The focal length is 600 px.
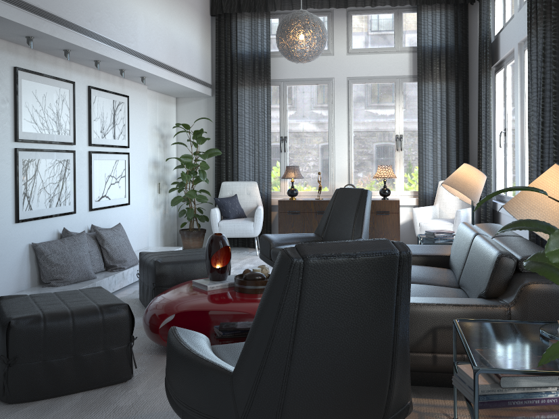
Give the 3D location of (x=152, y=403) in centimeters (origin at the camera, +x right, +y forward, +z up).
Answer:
(-55, 267, -83)

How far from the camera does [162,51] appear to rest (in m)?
5.83

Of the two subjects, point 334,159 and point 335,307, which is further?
point 334,159

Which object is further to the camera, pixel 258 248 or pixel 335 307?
pixel 258 248

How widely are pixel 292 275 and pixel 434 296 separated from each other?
66.4 inches

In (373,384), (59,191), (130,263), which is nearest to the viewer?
(373,384)

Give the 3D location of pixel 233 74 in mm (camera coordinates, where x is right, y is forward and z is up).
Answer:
(-568, 7323, 1665)

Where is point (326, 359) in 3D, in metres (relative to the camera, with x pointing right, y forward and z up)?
(0.13, 1.65, -0.41)

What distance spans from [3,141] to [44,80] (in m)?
0.67

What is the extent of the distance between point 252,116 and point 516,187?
617 centimetres

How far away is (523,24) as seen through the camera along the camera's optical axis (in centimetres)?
492

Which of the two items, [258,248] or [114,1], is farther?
[258,248]

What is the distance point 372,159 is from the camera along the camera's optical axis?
7258 millimetres

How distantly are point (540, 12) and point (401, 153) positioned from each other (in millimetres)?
3288

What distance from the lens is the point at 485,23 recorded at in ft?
20.3

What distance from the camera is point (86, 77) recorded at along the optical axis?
517 cm

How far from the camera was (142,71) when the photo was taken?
17.8ft

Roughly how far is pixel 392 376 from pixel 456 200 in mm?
5305

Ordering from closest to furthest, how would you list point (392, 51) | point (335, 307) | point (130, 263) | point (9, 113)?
point (335, 307) < point (9, 113) < point (130, 263) < point (392, 51)

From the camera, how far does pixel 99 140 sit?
539 cm

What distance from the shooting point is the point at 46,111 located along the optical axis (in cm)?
455

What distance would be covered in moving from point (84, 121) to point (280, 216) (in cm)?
262

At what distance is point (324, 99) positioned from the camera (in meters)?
7.30
